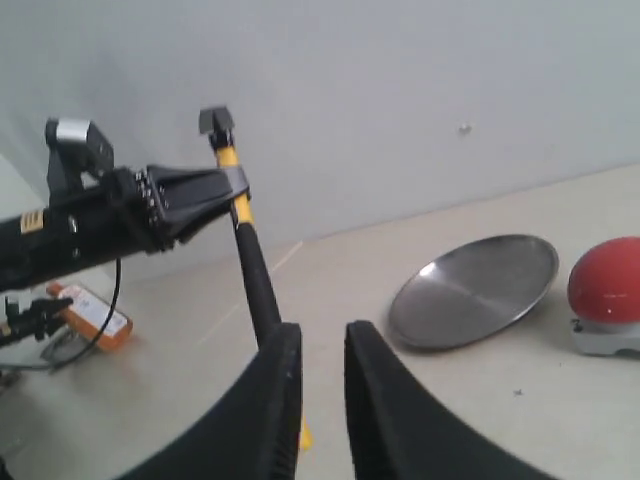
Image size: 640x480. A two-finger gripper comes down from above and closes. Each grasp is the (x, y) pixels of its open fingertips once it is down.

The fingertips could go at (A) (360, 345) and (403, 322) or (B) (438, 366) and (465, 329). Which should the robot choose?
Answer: B

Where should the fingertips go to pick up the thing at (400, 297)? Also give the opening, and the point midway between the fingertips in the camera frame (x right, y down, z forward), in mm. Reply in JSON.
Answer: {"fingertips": [[388, 334], [432, 312]], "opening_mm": 60, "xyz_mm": [109, 123, 588]}

